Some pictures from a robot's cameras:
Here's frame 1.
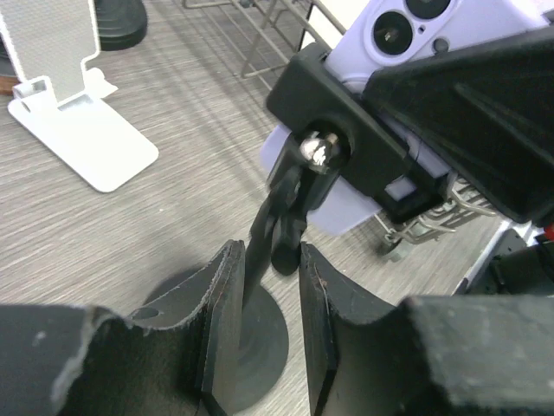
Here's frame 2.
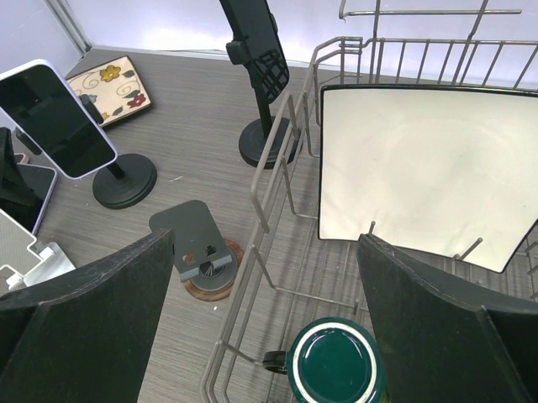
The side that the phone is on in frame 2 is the left.
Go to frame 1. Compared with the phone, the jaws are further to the left in the image.
